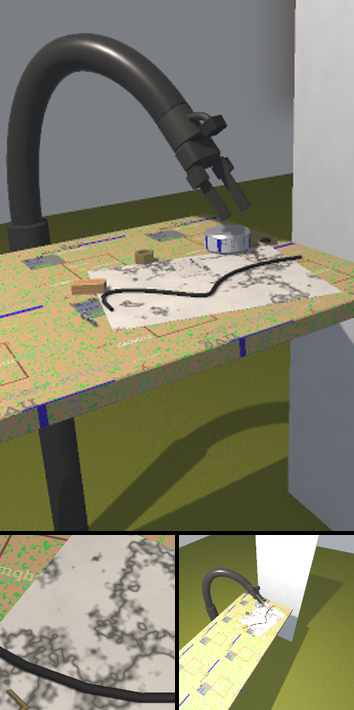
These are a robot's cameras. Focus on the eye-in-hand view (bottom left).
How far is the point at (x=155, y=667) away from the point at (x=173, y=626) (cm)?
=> Approximately 3.7 centimeters
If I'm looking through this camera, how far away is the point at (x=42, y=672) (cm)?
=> Approximately 22.3 centimeters
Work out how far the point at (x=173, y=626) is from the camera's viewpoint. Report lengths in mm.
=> Approximately 261 millimeters
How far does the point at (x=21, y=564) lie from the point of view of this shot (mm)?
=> Approximately 281 millimeters
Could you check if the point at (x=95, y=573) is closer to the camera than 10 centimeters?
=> No
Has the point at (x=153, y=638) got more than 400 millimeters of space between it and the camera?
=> No
